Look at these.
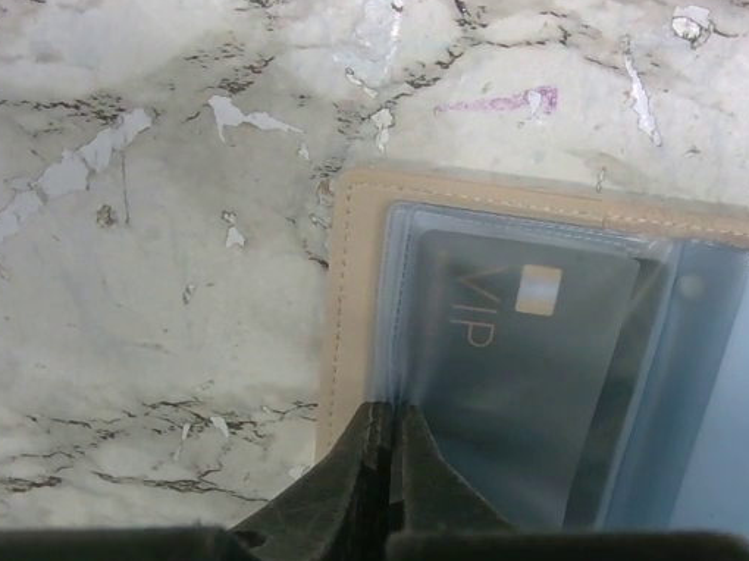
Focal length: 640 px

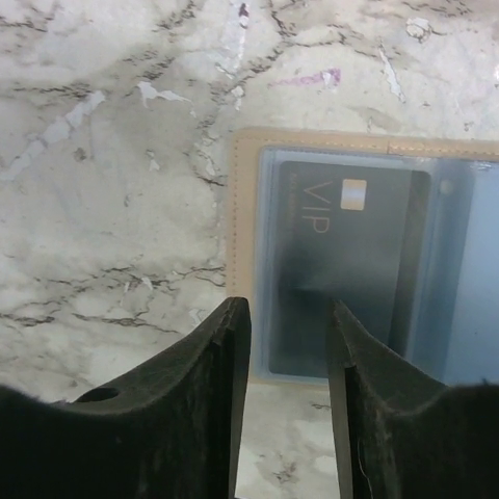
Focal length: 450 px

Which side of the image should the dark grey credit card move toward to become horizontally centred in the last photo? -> left
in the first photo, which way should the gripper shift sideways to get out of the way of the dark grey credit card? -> left
